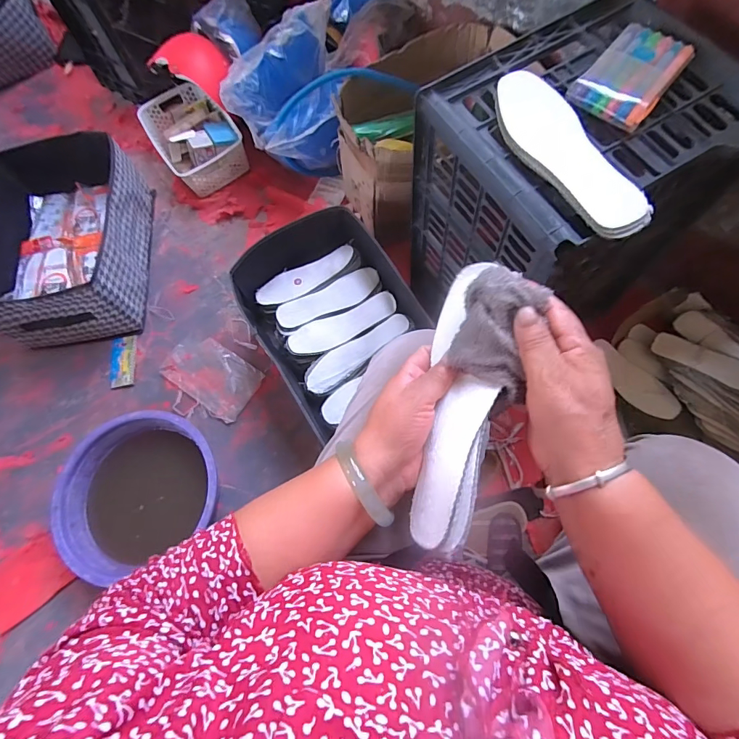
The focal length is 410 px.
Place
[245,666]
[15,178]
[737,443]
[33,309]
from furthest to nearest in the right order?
[15,178] > [33,309] > [737,443] > [245,666]

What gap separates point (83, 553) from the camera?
72.2 cm

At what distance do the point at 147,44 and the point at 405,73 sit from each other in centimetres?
71.2

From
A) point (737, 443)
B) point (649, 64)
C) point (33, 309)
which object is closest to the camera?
point (649, 64)

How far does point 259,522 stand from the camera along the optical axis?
0.992 ft

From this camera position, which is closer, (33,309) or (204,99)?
(33,309)

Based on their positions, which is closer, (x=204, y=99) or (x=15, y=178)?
(x=15, y=178)

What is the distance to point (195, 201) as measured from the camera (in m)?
1.071

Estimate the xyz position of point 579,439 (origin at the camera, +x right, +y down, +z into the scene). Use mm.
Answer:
(131, 44, 255)

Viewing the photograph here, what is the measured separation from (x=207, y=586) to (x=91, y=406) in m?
0.824

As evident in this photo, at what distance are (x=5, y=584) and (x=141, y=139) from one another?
1.132 m

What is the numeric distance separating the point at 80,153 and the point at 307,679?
1.289 m

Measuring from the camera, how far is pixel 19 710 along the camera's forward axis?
17.8 centimetres

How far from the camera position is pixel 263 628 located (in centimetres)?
22.6

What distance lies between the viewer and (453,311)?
0.357 meters

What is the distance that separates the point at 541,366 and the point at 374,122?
0.776 meters

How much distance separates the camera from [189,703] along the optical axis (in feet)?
0.584

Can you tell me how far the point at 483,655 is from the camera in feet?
0.698

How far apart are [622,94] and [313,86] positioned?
658 mm

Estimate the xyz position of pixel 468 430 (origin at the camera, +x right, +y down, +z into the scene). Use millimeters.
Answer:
(73, 45, 302)

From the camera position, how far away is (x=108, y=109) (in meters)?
1.227

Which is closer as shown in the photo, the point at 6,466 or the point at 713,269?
the point at 713,269

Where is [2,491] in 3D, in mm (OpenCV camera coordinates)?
(-758, 253, 848)
